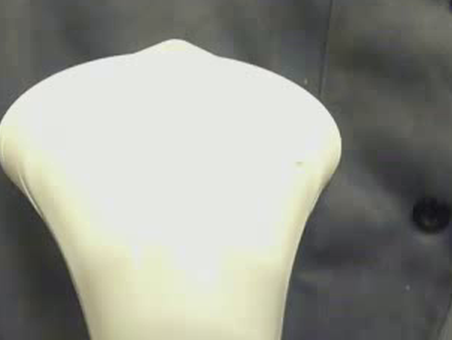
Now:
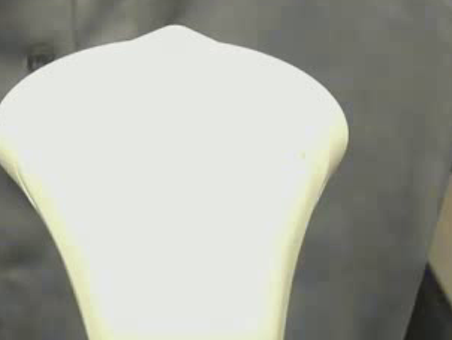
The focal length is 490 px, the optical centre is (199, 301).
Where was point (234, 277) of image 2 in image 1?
moved
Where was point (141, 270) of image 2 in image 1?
moved
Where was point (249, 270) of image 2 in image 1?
moved
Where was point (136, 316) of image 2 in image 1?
moved
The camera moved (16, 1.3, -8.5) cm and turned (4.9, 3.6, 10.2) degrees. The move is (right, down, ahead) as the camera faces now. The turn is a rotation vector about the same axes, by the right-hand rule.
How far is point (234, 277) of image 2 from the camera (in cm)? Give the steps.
In image 1: it moved, so can't triangulate
Estimated depth ≈ 10.8 cm
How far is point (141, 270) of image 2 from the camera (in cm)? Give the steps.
In image 1: it moved, so can't triangulate
Estimated depth ≈ 10.7 cm
